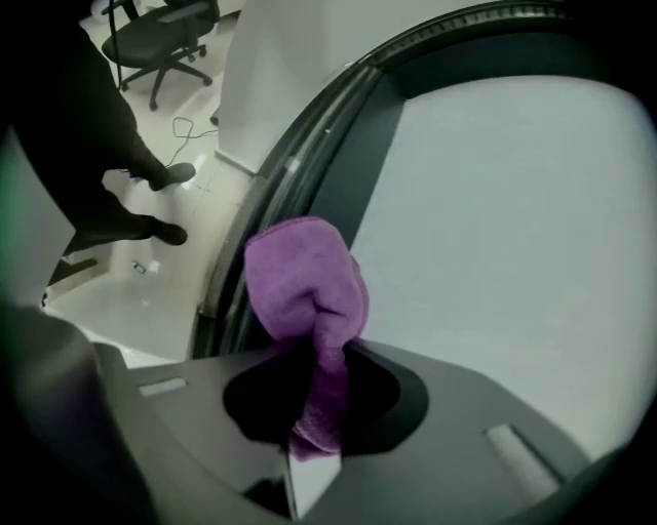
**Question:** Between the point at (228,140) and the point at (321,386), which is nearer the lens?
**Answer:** the point at (321,386)

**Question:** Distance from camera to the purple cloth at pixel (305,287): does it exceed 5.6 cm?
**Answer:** yes

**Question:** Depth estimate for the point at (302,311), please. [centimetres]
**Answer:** 9.3 cm

